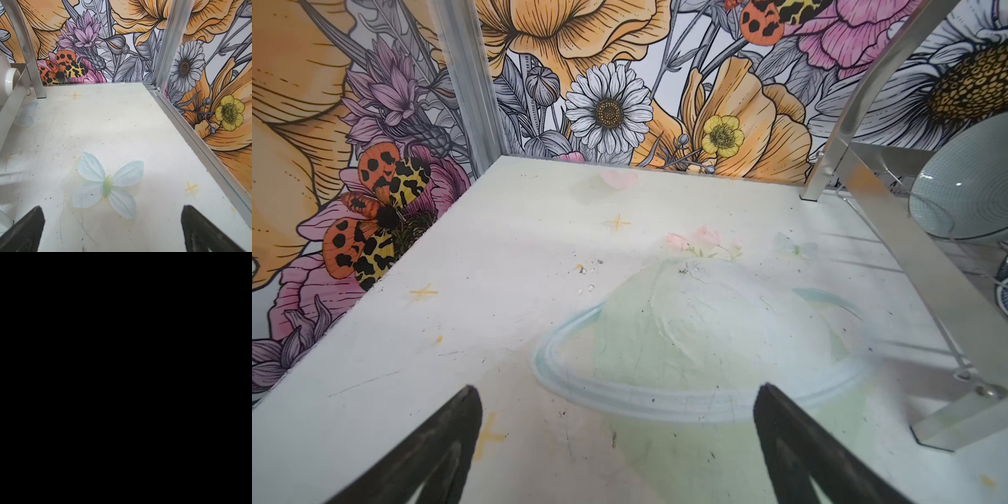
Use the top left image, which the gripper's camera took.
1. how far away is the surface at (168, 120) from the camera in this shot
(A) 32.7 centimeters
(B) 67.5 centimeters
(A) 32.7 centimeters
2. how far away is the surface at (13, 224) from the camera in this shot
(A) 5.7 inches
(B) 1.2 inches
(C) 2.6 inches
(A) 5.7 inches
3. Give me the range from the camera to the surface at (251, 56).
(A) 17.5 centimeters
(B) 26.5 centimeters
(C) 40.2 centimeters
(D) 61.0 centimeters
(B) 26.5 centimeters
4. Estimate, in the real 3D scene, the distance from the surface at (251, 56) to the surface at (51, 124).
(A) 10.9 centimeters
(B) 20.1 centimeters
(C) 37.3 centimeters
(C) 37.3 centimeters
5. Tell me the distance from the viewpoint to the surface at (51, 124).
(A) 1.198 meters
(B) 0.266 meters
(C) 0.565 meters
(B) 0.266 meters
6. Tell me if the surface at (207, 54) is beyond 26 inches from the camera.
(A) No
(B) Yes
(A) No
